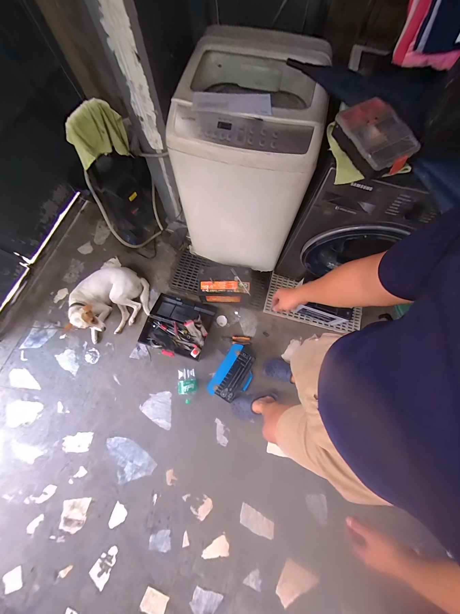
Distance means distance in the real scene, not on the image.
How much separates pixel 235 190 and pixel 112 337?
110.2 cm

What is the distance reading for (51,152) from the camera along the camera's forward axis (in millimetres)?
1359

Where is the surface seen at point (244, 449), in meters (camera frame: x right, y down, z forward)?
(0.078, 0.787, 1.252)

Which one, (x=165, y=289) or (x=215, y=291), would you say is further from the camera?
(x=165, y=289)

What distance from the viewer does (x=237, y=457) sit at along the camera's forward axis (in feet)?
4.086

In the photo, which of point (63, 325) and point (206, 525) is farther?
point (63, 325)

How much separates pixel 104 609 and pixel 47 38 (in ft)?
9.084

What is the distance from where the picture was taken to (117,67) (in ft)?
2.662

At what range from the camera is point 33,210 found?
1.382 metres

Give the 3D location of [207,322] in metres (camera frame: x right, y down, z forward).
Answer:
(-0.139, 0.092, 1.366)

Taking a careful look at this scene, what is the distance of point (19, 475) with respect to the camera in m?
1.192

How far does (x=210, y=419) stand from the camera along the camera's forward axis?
1.273 m

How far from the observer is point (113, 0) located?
65.1 cm

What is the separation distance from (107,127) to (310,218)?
924mm

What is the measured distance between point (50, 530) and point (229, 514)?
35.54 inches

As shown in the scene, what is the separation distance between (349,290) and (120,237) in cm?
133.9

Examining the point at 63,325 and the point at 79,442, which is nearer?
the point at 79,442

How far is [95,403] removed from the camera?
1292 mm

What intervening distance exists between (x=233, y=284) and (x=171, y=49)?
0.902 m

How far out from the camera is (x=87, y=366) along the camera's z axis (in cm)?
134.2

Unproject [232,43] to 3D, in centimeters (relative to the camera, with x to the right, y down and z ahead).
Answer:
(0.9, -92.8, 79.6)
